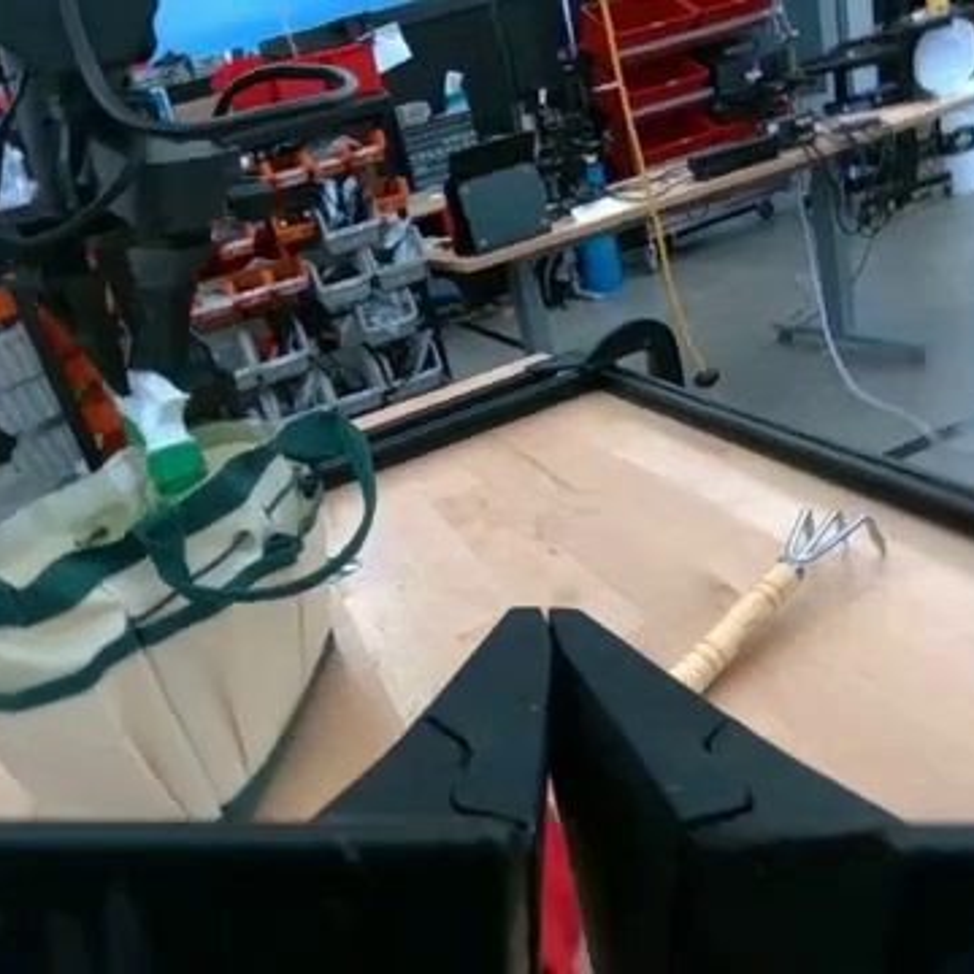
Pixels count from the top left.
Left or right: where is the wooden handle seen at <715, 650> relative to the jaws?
Right.
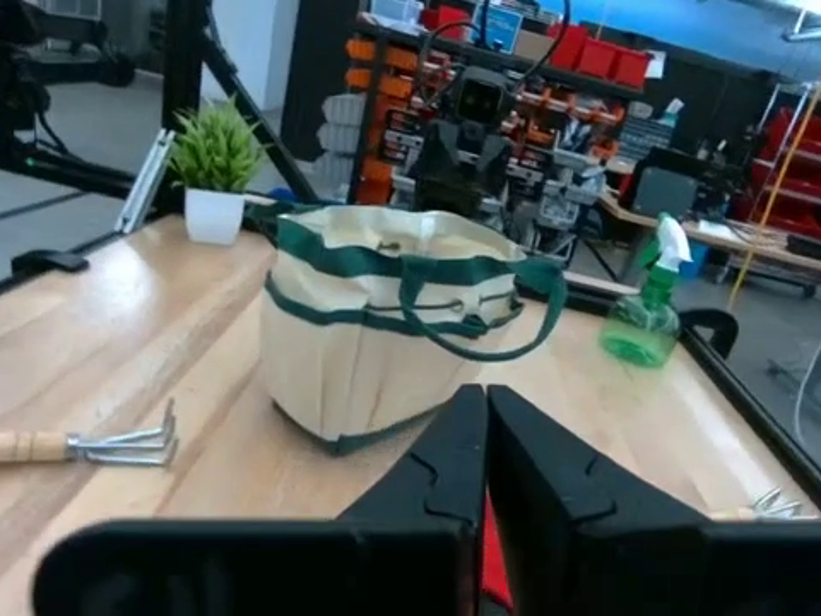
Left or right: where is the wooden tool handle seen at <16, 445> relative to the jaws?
Left.
